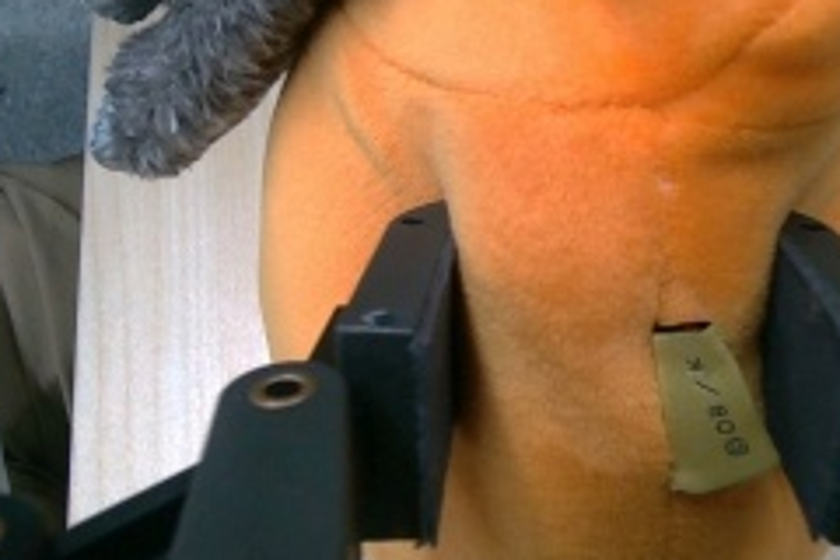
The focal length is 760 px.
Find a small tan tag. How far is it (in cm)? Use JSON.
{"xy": [705, 404], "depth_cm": 8.0}
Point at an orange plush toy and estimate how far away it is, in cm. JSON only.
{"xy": [610, 222], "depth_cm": 7.6}
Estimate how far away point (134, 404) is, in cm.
18.1
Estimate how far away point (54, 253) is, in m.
0.304
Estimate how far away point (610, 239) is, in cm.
7.6
